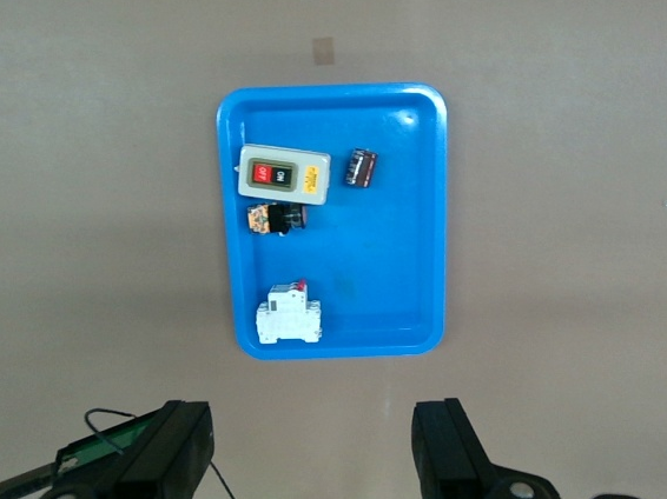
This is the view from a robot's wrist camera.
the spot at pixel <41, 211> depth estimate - 0.575 metres
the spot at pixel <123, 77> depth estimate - 0.539 metres
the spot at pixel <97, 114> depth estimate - 0.549 metres
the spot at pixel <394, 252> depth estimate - 0.583 metres
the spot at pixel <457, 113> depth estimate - 0.545 metres
